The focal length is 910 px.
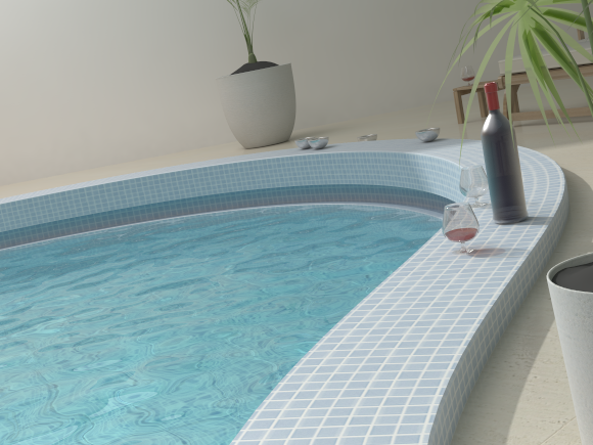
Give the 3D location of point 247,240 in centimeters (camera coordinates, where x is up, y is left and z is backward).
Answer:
(-10, 28, -512)

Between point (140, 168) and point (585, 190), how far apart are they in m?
4.98

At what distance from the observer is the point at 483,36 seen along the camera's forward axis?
8603 millimetres

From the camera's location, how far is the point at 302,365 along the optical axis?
75.5 inches

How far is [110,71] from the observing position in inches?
339

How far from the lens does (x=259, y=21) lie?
8551mm

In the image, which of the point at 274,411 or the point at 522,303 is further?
the point at 522,303

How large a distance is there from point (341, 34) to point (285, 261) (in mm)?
4607

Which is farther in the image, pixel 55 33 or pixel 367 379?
pixel 55 33

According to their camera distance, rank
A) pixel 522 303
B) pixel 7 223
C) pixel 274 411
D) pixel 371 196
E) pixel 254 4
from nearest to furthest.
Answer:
pixel 274 411, pixel 522 303, pixel 371 196, pixel 7 223, pixel 254 4

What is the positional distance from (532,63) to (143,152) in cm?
734

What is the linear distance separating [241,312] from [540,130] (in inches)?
103

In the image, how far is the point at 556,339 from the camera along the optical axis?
2054 mm

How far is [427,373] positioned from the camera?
176 centimetres

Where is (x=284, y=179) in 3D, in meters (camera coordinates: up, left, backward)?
(0.28, 0.08, -5.98)

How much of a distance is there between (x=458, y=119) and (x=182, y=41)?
3.14 meters

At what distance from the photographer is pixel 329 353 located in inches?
77.4

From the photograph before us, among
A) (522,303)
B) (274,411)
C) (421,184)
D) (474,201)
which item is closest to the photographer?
(274,411)

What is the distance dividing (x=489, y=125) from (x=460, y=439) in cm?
139

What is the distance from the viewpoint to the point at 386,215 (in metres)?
5.12

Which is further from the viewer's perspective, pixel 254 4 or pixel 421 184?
pixel 254 4

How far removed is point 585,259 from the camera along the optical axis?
1.46 m

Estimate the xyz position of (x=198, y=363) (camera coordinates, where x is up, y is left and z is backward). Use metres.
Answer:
(-0.49, 0.34, -3.13)
